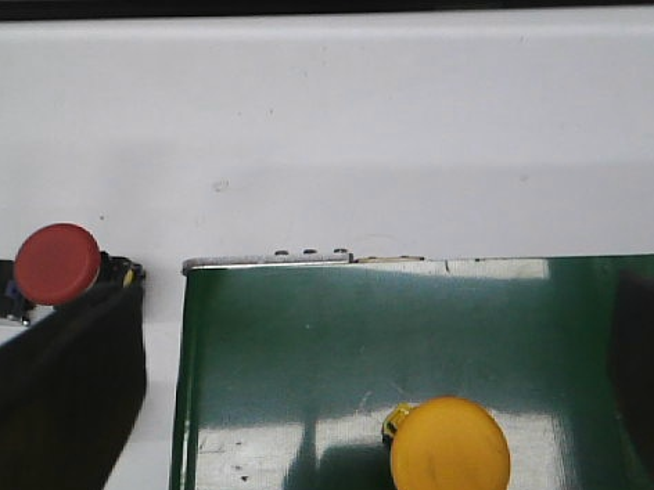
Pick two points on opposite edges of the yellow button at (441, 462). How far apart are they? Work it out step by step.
Actual size ≈ 3.3 cm
Endpoints: (391, 462), (510, 462)
Apparent size = 510 - 391 = 119 px
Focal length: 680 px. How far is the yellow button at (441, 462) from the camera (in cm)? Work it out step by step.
Distance from the camera = focal length · actual size / apparent size = 680 · 3.3 / 119 = 18.9 cm
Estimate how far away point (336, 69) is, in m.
0.43
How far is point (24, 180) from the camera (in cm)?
40.2
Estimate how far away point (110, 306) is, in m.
0.10
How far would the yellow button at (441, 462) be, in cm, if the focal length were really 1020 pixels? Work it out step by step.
Distance from the camera = focal length · actual size / apparent size = 1020 · 3.3 / 119 = 28.3 cm
